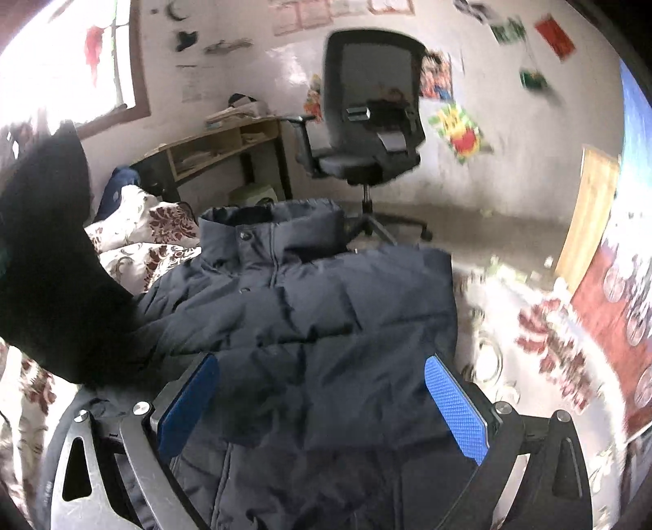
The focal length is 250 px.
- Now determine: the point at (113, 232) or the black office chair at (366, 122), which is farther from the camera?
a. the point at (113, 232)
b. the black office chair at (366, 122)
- b. the black office chair at (366, 122)
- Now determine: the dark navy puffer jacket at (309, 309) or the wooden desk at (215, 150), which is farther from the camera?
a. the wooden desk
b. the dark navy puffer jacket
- a. the wooden desk
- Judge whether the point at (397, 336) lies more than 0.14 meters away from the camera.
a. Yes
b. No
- a. Yes
